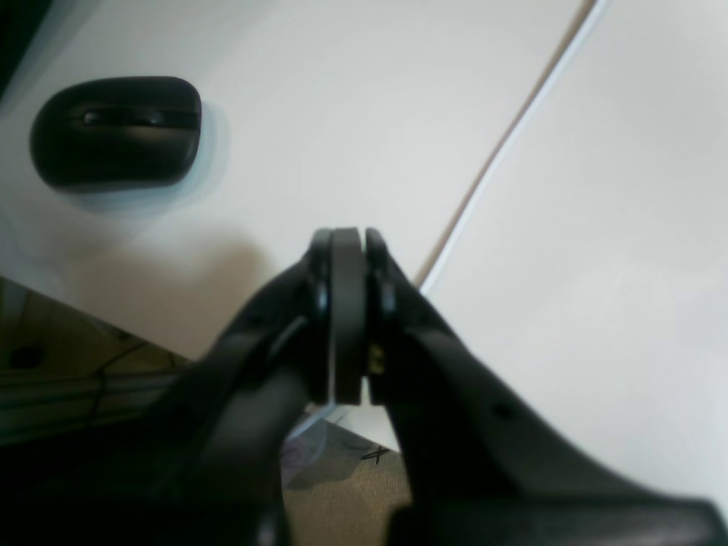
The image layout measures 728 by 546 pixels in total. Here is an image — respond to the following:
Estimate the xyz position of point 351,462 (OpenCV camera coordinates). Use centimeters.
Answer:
(-3.0, 43.1, 93.3)

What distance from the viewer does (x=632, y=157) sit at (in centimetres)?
16.8

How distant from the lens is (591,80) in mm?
177

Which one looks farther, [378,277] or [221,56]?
[221,56]

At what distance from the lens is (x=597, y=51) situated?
178 mm

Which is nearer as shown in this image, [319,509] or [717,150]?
[717,150]

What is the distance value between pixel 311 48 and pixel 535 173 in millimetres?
133

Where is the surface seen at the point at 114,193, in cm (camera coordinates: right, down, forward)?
(-15.3, -4.9, 24.5)

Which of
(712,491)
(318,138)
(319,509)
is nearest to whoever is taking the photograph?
(712,491)

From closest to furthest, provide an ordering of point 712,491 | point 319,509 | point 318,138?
point 712,491 < point 318,138 < point 319,509

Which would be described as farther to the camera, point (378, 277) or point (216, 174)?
point (216, 174)

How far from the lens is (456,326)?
0.178 meters

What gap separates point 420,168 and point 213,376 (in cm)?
15.0

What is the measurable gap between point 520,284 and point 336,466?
89.6cm

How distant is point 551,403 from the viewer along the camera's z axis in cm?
16.3

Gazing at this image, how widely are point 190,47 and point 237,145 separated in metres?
0.076

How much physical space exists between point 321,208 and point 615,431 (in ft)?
0.505

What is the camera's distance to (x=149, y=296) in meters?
0.227

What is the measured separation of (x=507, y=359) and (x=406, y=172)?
0.094 metres

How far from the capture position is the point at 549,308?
0.169 m

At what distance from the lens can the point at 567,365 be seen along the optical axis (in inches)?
6.45

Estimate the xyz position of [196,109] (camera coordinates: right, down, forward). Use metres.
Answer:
(-0.090, -0.088, 0.217)

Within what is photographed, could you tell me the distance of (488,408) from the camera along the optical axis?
2.51 inches
